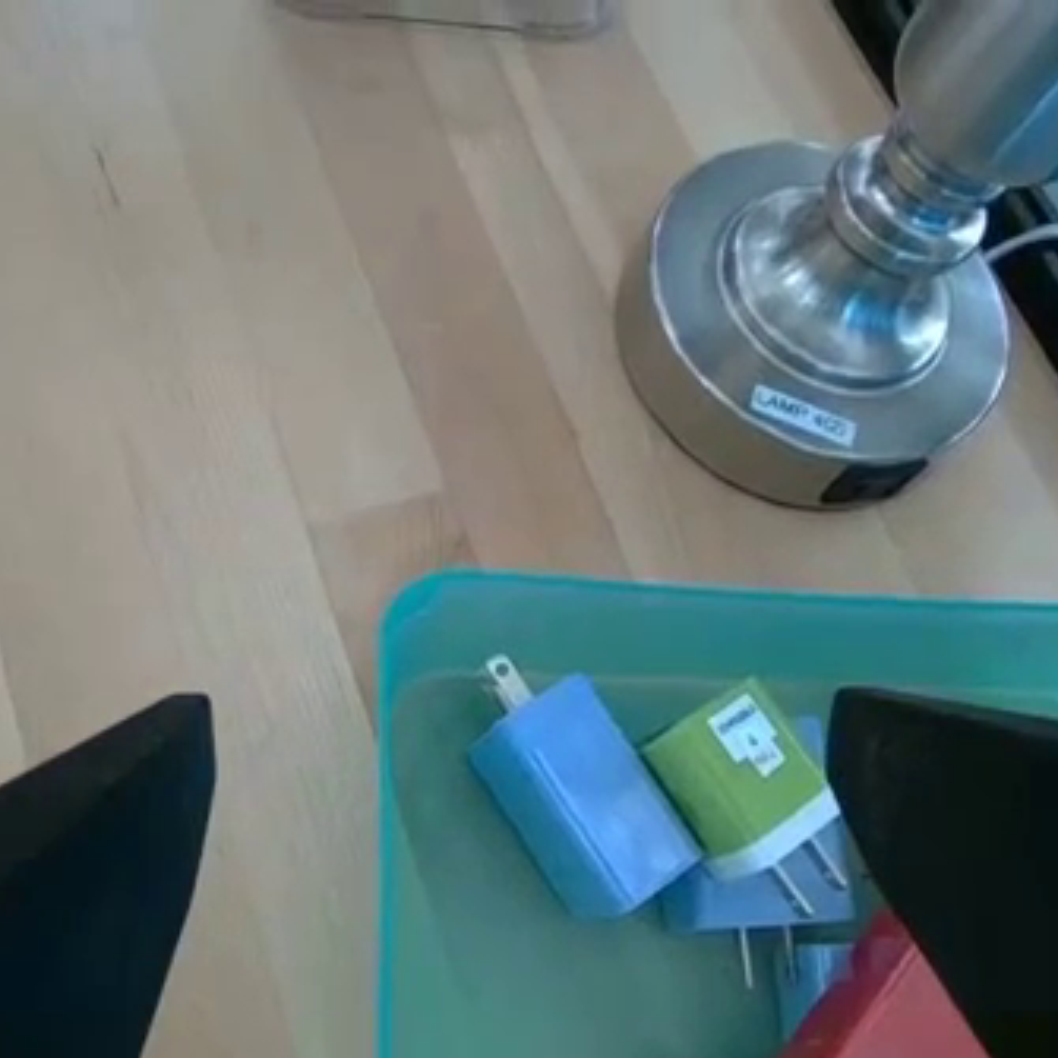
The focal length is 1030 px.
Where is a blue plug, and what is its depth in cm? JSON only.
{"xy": [576, 794], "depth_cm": 25.2}
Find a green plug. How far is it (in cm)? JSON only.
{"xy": [756, 778], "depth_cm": 24.5}
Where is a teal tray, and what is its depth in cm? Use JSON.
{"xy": [437, 636], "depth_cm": 28.1}
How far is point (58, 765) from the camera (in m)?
0.087
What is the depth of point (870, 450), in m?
0.317
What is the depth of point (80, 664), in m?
0.291
